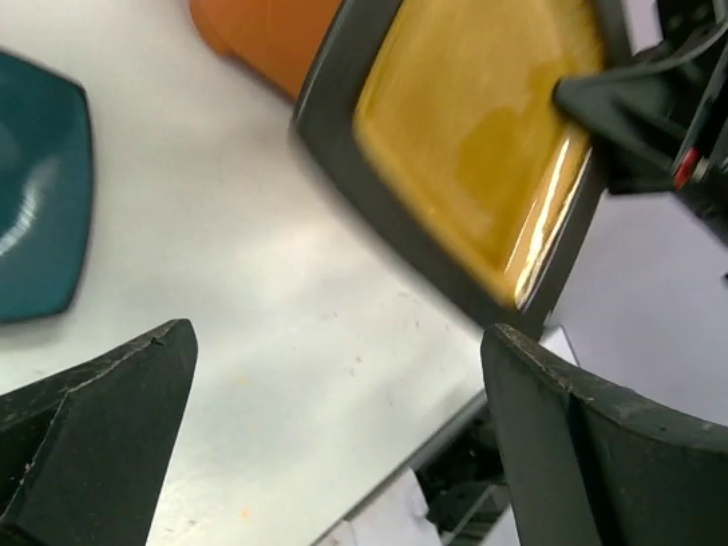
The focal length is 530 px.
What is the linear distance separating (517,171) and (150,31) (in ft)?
1.151

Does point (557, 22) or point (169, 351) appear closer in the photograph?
point (169, 351)

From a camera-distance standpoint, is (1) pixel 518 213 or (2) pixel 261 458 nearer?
(1) pixel 518 213

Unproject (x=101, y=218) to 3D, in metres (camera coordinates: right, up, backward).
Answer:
(-0.185, 0.038, -0.365)

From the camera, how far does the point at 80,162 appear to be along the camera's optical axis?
34.5 centimetres

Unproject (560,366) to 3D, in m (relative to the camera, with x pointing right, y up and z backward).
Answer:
(0.040, -0.019, -0.106)

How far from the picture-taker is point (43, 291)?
1.008 ft

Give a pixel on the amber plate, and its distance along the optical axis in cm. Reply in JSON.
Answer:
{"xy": [473, 123], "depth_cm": 22.5}

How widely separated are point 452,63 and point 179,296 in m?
0.270

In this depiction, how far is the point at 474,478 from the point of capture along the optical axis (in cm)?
54.3

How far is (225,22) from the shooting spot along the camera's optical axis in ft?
1.476

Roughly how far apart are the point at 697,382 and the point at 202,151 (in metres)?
0.674

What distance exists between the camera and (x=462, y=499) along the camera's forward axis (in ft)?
1.732

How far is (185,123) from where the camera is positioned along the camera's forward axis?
1.434 ft

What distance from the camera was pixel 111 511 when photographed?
0.331 ft

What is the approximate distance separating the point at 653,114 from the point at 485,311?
0.530 feet

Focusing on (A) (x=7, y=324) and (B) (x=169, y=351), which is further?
(A) (x=7, y=324)

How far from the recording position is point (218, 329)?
40.4 centimetres
